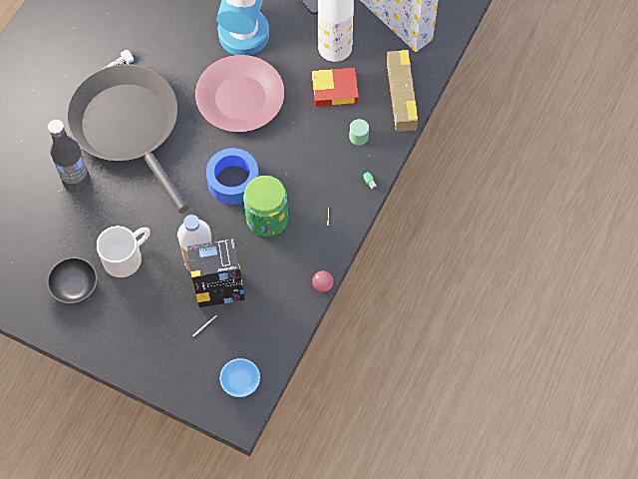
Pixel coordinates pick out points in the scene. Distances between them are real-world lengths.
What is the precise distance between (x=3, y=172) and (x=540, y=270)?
1.442m

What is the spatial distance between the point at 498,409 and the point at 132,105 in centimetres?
120.9

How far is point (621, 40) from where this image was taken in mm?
3701

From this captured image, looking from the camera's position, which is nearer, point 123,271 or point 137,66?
point 123,271

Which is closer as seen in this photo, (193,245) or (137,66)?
(193,245)

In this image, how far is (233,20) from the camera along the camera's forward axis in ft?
9.059

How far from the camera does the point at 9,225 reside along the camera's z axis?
2.703 meters

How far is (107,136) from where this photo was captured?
9.139ft

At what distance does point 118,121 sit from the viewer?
9.189ft

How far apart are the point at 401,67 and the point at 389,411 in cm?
92.3

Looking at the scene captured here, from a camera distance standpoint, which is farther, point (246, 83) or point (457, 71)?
point (457, 71)

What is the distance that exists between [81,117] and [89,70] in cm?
12.6

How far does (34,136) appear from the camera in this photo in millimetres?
2791

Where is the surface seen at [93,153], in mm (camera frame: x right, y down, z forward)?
(-481, -184, 2729)

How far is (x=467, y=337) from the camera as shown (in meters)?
3.326

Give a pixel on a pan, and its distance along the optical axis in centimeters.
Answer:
(125, 118), 280.4 centimeters

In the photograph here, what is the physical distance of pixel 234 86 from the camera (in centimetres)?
283.6

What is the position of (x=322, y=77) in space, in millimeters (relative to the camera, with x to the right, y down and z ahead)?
(8, -356, 2817)
